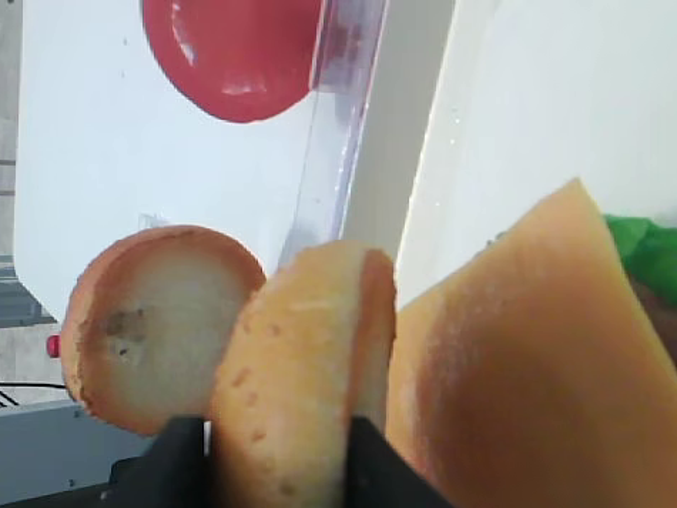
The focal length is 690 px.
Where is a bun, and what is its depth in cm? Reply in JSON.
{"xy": [154, 307], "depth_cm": 29.0}
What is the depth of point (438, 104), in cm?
25.0
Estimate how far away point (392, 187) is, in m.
0.259
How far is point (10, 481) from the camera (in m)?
0.938
